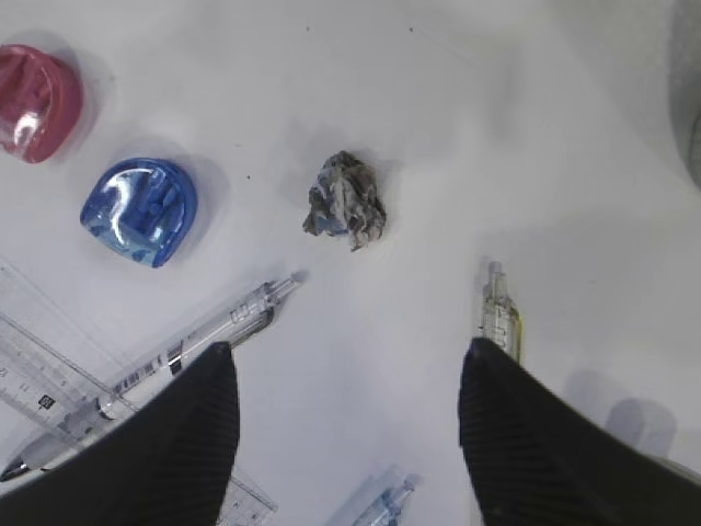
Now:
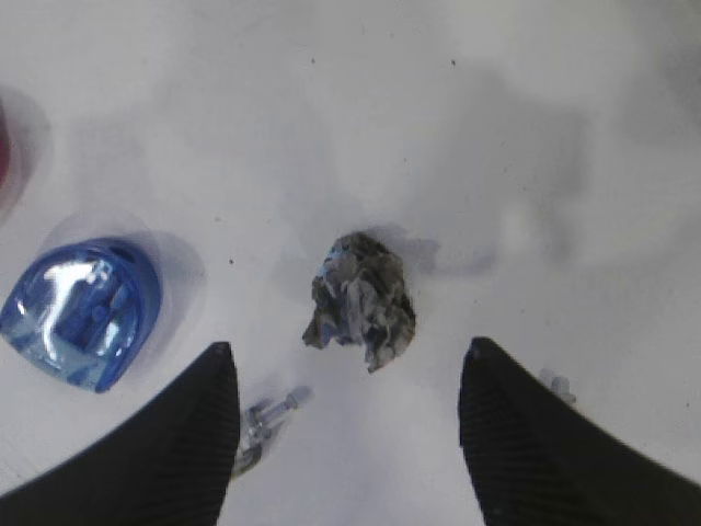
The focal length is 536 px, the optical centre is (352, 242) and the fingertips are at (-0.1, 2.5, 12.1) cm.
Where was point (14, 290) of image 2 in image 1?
[92, 193]
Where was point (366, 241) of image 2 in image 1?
[348, 157]
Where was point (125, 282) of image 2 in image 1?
[174, 185]
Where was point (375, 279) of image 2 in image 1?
[354, 182]
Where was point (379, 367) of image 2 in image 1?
[358, 247]
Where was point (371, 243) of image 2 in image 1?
[352, 159]
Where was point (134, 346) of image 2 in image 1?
[180, 233]
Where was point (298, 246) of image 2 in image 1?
[298, 165]
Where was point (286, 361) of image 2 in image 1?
[290, 249]
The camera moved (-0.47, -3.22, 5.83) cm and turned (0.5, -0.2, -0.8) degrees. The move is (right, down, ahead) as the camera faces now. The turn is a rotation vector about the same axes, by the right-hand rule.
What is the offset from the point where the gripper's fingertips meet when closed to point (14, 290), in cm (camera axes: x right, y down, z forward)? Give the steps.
Match in image 1: (92, 193)
Lens distortion: small
Corrected for the turn = (92, 193) rotated by (-0.5, 0.2, 0.8) degrees = (95, 194)
Shift in y = 194 - 290 = -96 px
Pixels from centre = 194 - 242 = -48 px
Depth = (focal length × move down - pixels from centre × move ahead) / shift = (536 × (-3.22) - (-48) × 5.83) / (-96) = (-1725.92 - (-279.84)) / (-96) = -1446.08 / (-96) = 15.1 cm
Right of the camera = (x - centre x) × depth / focal length = (14 - 352) × 15.1 / 536 = -9.5 cm
Down from the camera = (y - centre y) × depth / focal length = (290 - 242) × 15.1 / 536 = 1.4 cm
From the fingertips = (right, down, depth) - fingertips = (-9.5, 1.4, 15.1) - (-0.1, 2.5, 12.1) = (-9.4, -1.1, 3.0) cm
Is that point where the fingertips would close? no
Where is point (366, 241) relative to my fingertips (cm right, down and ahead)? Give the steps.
Match in image 1: (348, 157)
Lens distortion: small
Corrected for the turn = (348, 157) rotated by (-0.5, 0.2, 0.8) degrees = (351, 162)
Shift in y = 162 - 241 = -79 px
Pixels from centre = 162 - 242 = -80 px
Depth = (focal length × move down - pixels from centre × move ahead) / shift = (536 × (-3.22) - (-80) × 5.83) / (-79) = (-1725.92 - (-466.4)) / (-79) = -1259.52 / (-79) = 15.9 cm
Right of the camera = (x - centre x) × depth / focal length = (366 - 352) × 15.9 / 536 = 0.4 cm
Down from the camera = (y - centre y) × depth / focal length = (241 - 242) × 15.9 / 536 = 0.0 cm
From the fingertips = (right, down, depth) - fingertips = (0.4, 0.0, 15.9) - (-0.1, 2.5, 12.1) = (0.5, -2.5, 3.8) cm
Is that point where the fingertips would close? no
